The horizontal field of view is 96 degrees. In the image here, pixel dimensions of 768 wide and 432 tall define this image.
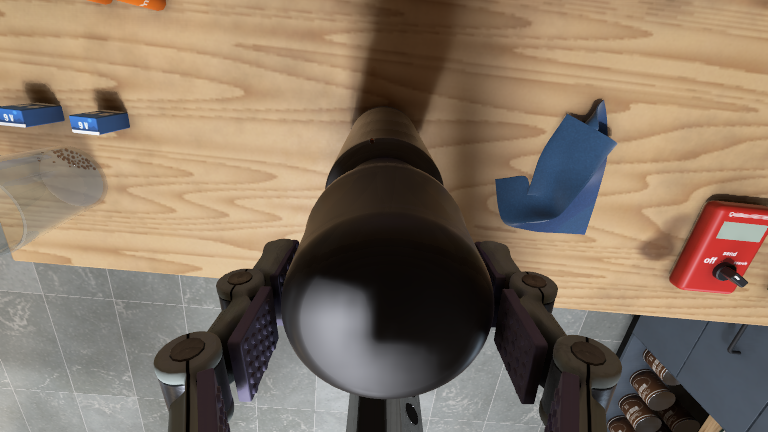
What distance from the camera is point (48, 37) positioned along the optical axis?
35.5 centimetres

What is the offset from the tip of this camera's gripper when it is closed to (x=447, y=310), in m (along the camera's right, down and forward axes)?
(0.018, 0.003, -0.032)

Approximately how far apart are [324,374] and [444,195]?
8.1 centimetres

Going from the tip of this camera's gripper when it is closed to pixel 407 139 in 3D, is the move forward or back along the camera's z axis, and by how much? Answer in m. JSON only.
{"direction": "forward", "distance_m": 0.078}

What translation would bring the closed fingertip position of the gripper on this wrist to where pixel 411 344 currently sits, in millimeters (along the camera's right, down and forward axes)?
(8, 15, -29)

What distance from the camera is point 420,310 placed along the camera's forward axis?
105 mm

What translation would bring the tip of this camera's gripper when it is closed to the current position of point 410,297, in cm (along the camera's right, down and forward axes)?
(0.7, -0.1, -3.4)

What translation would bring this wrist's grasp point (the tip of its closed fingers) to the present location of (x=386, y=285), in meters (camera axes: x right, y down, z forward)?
(0.000, -0.005, -0.036)

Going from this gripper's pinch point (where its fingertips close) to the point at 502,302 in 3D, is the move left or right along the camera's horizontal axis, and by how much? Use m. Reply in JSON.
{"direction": "right", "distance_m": 0.038}

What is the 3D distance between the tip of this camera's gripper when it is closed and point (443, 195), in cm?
4.1

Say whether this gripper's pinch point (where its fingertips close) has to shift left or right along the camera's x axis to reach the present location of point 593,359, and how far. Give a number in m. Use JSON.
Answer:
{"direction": "right", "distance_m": 0.050}

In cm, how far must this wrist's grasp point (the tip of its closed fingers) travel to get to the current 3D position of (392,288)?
3.5

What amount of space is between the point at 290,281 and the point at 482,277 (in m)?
0.057

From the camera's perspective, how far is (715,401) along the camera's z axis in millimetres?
1130

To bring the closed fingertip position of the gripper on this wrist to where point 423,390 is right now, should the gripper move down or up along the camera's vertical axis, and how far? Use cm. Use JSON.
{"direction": "down", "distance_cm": 3.3}

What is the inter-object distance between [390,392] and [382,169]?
0.084 m

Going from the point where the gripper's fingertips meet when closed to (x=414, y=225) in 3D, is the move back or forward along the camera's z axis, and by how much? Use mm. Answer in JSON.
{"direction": "back", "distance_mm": 39}

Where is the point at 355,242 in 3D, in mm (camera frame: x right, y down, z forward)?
(-8, 7, 98)

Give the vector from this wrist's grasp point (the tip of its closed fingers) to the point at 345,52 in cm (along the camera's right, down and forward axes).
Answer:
(-4.1, -19.5, 22.4)

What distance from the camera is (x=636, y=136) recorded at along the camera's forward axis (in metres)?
0.397
